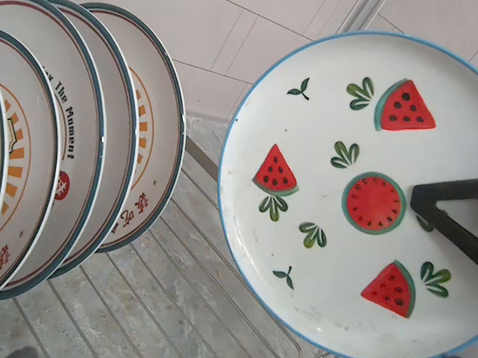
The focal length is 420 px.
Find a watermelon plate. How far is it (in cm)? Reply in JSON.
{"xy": [326, 123], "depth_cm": 29.8}
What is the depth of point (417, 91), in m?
0.276
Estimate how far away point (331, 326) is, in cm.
29.5
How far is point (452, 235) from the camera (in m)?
0.254
